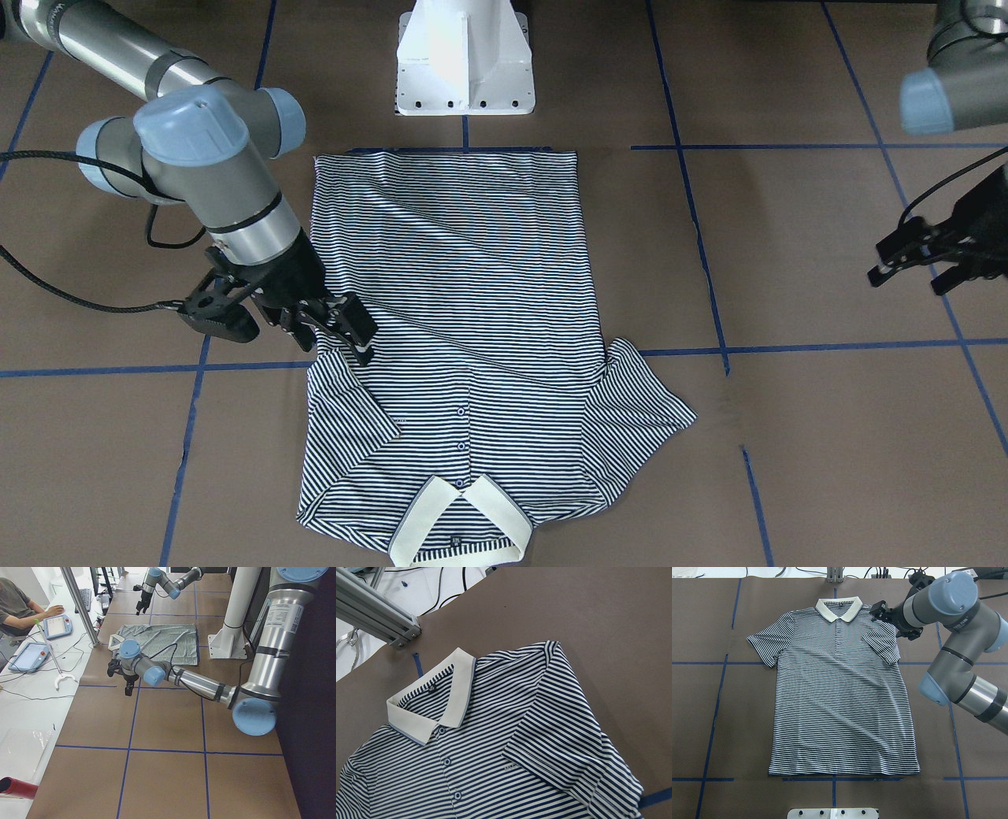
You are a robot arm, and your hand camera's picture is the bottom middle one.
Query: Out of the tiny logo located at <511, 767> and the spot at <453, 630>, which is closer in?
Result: The tiny logo located at <511, 767>
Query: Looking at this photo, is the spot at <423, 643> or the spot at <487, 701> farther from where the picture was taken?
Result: The spot at <423, 643>
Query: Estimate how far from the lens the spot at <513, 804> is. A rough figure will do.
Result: 0.31 meters
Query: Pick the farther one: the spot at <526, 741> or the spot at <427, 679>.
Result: The spot at <427, 679>
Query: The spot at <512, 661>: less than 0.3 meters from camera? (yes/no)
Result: No
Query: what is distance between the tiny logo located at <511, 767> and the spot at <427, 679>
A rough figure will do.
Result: 0.20 meters
